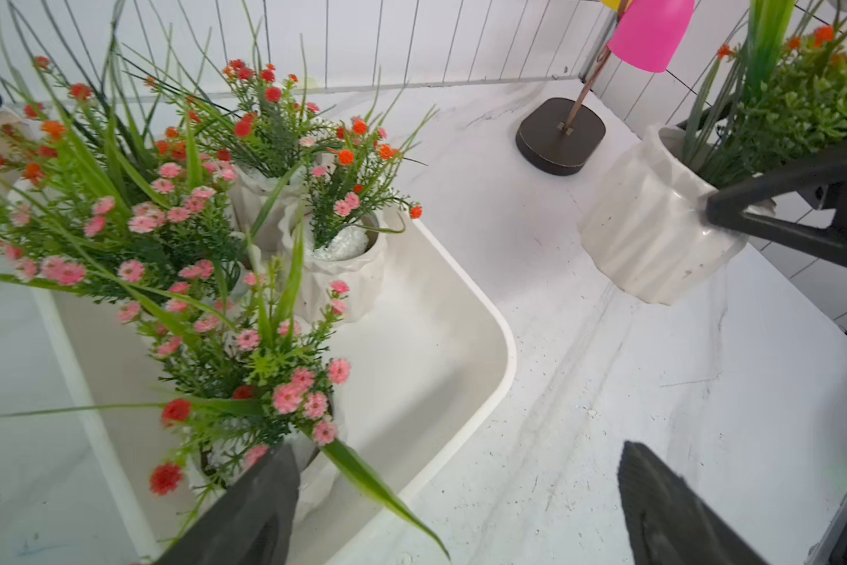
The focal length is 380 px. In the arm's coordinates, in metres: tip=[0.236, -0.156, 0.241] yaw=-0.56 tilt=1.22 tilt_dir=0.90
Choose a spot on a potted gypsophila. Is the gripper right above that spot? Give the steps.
Potted gypsophila: at (806, 92)
Where the gripper would land: (392, 520)
Gap right in the image ≈ 0.166 m
Gap up in the image ≈ 0.154 m
Image right, in the arm's axes = (cos(yaw), sin(yaw)) = (cos(-0.56), sin(-0.56)) = (0.847, -0.531)
Image up, in the arm's axes = (-sin(yaw), cos(yaw)) = (0.531, 0.847)
Move = gap right * image right + gap up * image up = 0.166 * (0.847, -0.531) + 0.154 * (0.531, 0.847) = (0.222, 0.042) m
Target = tip + move = (0.236, -0.156) + (0.222, 0.042) = (0.458, -0.114) m
Distance to move = sqrt(0.222^2 + 0.042^2) = 0.226 m
Lined up (within 0.02 m)? 0.226 >= 0.02, so no
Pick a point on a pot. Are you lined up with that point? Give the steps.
Pot: at (650, 239)
Where the gripper would land: (392, 520)
Gap right in the image ≈ 0.135 m
Gap up in the image ≈ 0.132 m
Image right, in the arm's axes = (cos(yaw), sin(yaw)) = (cos(-0.56), sin(-0.56)) = (0.847, -0.531)
Image up, in the arm's axes = (-sin(yaw), cos(yaw)) = (0.531, 0.847)
Move = gap right * image right + gap up * image up = 0.135 * (0.847, -0.531) + 0.132 * (0.531, 0.847) = (0.184, 0.040) m
Target = tip + move = (0.236, -0.156) + (0.184, 0.040) = (0.420, -0.116) m
Distance to move = sqrt(0.184^2 + 0.040^2) = 0.188 m
Lined up (within 0.02 m)? 0.188 >= 0.02, so no
